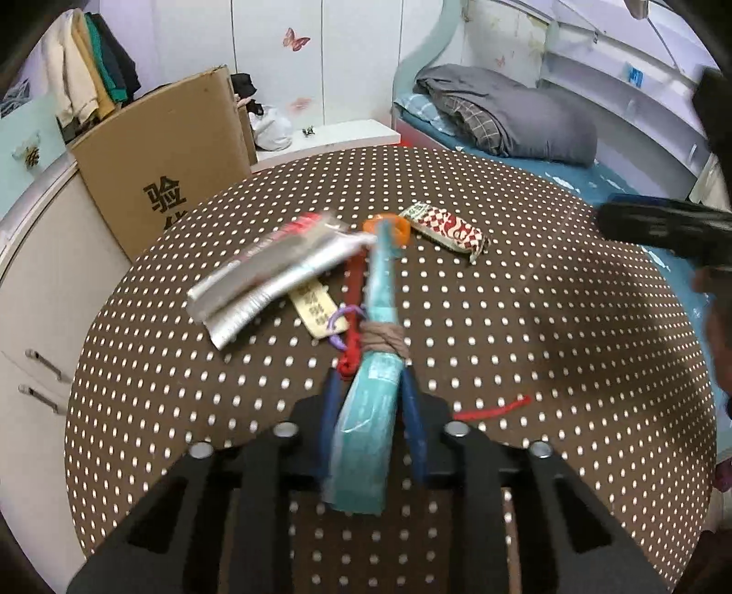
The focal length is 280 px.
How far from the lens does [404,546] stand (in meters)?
0.086

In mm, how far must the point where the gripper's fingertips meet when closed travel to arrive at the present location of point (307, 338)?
39

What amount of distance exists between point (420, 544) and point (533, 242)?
0.723 feet

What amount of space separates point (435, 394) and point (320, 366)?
0.059m

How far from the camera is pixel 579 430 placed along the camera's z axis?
0.111m

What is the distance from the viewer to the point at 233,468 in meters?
0.061

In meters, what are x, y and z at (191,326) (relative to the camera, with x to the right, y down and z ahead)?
(-0.109, 0.013, 0.149)

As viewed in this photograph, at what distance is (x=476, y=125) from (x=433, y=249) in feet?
3.322

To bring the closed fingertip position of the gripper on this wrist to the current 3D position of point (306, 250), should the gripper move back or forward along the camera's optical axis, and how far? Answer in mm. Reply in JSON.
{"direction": "forward", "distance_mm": 27}

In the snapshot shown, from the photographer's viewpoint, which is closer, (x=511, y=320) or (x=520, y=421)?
(x=520, y=421)

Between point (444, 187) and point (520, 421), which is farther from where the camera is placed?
point (444, 187)

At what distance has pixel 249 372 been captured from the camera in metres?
0.134

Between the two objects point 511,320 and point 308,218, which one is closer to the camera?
point 511,320

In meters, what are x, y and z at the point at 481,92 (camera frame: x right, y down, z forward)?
(0.479, -0.900, 0.857)

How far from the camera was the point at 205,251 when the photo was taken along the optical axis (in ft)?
0.614

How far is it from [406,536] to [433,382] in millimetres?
76

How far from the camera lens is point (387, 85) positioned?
1.132 m

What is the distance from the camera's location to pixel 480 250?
0.179 m

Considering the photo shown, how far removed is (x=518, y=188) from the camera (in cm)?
25.0

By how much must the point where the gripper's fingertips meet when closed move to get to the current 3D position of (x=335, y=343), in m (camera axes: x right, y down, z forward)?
(-0.016, -0.016, 0.010)

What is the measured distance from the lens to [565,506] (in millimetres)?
42

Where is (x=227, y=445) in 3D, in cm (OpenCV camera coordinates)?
(-6.7, 6.7, 11.1)

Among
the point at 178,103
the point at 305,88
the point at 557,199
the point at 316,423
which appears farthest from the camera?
the point at 305,88

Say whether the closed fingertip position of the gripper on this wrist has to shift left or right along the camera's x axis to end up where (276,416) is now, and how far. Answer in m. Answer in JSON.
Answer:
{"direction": "left", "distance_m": 0.043}

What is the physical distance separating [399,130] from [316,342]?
1.506m

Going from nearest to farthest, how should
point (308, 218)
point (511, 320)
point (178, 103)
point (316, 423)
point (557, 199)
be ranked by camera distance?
point (316, 423) → point (511, 320) → point (308, 218) → point (557, 199) → point (178, 103)
